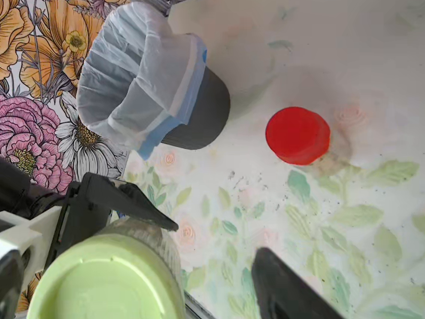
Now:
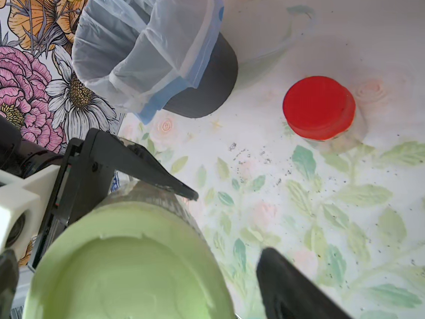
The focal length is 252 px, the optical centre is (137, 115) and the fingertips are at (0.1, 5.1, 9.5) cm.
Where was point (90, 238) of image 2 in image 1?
[73, 264]
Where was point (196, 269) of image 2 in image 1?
[151, 283]
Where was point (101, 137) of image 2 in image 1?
[94, 180]
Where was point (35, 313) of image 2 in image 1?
out of view
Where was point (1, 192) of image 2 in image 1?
[11, 232]
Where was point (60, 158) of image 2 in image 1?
[62, 199]
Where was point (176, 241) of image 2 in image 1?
[137, 263]
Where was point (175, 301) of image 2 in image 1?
[140, 311]
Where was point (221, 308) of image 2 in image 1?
[168, 312]
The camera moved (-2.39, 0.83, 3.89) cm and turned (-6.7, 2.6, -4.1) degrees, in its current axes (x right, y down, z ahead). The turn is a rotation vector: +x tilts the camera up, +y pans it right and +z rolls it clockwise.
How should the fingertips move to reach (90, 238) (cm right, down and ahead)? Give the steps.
In image 1: (73, 264)
Lens distortion: small
Without the rotation = (73, 264) rotated by (6.7, -2.6, 4.1) degrees = (56, 223)
Parallax in x = 56 - 90 = -34 px
Pixels from centre = 56 - 137 = -81 px
Depth = (focal length * move right - pixels from centre * move ahead) / parallax = (252 * (-2.39) - (-81) * 3.89) / (-34) = (-602.28 - (-315.09)) / (-34) = -287.19 / (-34) = 8.4 cm
Right of the camera ~ -1.6 cm
Down from the camera ~ 3.8 cm
Offset = (right, down, depth) - fingertips = (-1.6, 3.8, 8.4) - (0.1, 5.1, 9.5) = (-1.7, -1.3, -1.1) cm
Would the fingertips close on that exact spot? maybe
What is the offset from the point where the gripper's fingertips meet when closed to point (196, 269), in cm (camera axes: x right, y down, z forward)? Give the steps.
In image 1: (151, 283)
Lens distortion: small
Without the rotation = (151, 283) rotated by (6.7, -2.6, 4.1) degrees = (129, 243)
Parallax in x = 129 - 196 = -67 px
Pixels from centre = 129 - 137 = -8 px
Depth = (focal length * move right - pixels from centre * move ahead) / parallax = (252 * (-2.39) - (-8) * 3.89) / (-67) = (-602.28 - (-31.12)) / (-67) = -571.16 / (-67) = 8.5 cm
Right of the camera ~ 2.0 cm
Down from the camera ~ 4.9 cm
Offset = (right, down, depth) - fingertips = (2.0, 4.9, 8.5) - (0.1, 5.1, 9.5) = (1.9, -0.2, -1.0) cm
Would the fingertips close on that exact spot? yes
